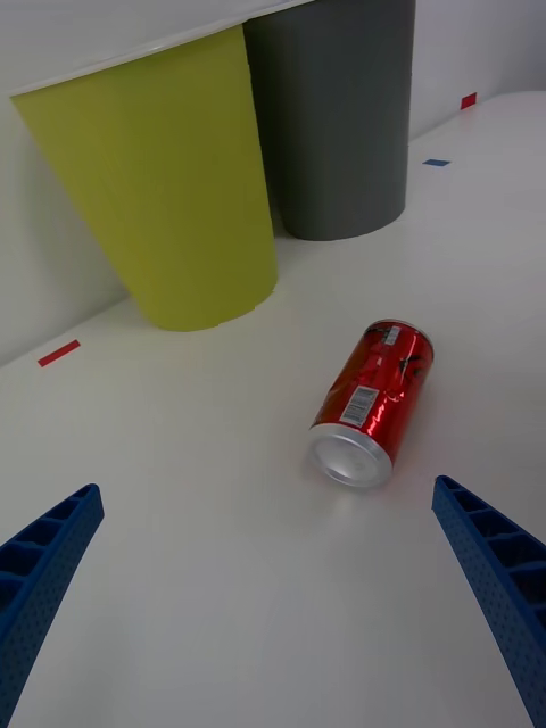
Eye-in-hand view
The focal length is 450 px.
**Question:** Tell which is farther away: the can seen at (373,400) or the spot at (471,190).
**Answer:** The spot at (471,190)

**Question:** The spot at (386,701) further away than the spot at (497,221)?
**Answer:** No

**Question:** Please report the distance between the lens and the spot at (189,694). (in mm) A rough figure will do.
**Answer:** About 206 millimeters

